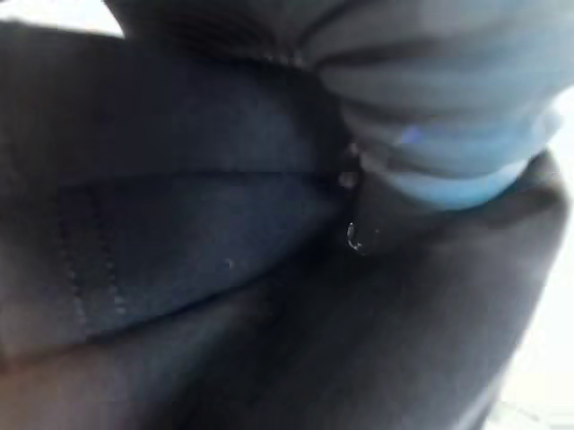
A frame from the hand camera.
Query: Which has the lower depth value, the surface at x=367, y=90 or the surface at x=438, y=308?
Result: Looking at the surface at x=367, y=90 and the surface at x=438, y=308, the camera sits closer to the surface at x=367, y=90.
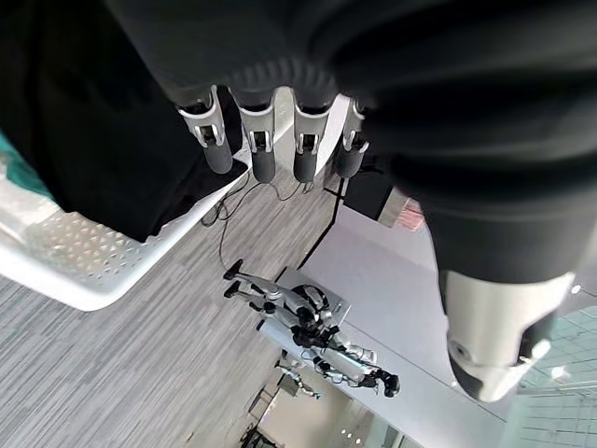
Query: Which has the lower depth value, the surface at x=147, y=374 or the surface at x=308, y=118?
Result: Looking at the surface at x=147, y=374 and the surface at x=308, y=118, the camera sits closer to the surface at x=308, y=118.
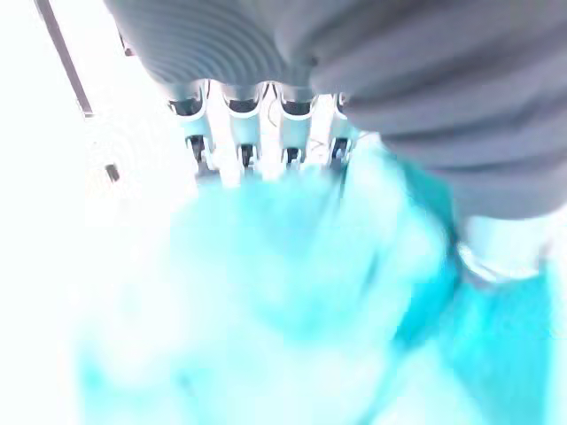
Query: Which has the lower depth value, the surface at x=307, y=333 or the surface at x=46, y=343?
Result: Looking at the surface at x=307, y=333 and the surface at x=46, y=343, the camera sits closer to the surface at x=307, y=333.
